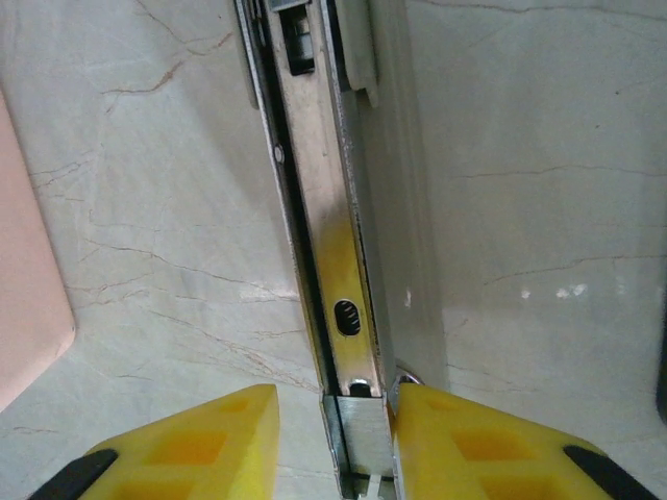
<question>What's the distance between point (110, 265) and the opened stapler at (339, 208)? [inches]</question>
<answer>4.1in</answer>
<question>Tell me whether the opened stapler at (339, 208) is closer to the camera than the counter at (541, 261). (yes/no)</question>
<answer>yes</answer>
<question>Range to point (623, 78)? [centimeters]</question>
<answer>8.1cm</answer>
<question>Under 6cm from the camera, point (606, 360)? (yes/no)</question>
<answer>no</answer>
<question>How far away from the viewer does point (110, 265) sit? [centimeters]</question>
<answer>14.4cm</answer>
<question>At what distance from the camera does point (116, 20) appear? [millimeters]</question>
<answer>107mm</answer>
